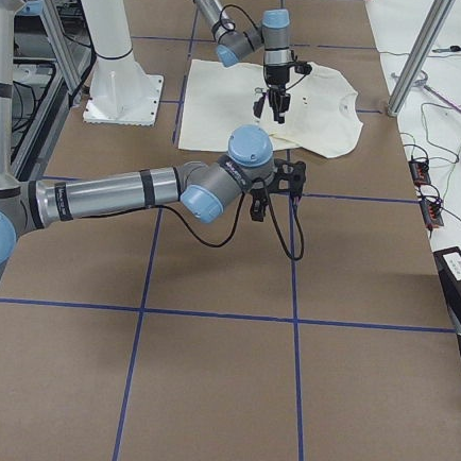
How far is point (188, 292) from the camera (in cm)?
105.5
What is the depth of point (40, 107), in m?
2.526
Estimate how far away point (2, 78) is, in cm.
57.3
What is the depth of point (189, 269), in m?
1.089
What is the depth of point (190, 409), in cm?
89.3
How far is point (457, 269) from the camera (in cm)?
113.3
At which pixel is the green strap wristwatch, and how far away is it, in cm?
(453, 48), 187.0 cm
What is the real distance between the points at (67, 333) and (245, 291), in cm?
46.8
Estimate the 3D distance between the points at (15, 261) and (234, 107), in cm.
89.3
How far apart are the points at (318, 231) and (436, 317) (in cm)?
37.1
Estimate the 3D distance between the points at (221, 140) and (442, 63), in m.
1.185
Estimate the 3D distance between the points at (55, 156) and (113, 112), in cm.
26.0
